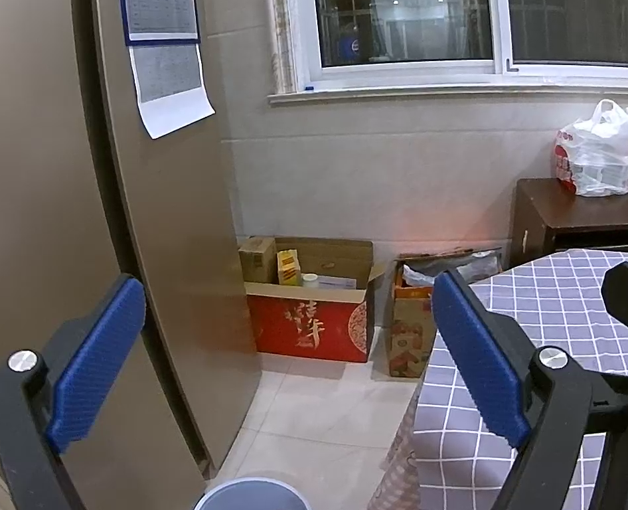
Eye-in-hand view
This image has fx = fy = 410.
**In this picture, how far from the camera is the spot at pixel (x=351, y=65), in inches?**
54.0 in.

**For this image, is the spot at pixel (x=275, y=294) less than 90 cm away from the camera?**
No.

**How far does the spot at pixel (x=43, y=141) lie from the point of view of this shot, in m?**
0.470 m.

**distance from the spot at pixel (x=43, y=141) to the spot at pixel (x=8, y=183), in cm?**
8.7 cm.

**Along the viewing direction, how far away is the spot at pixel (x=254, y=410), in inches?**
51.9 in.

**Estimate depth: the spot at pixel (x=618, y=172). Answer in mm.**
968 mm.

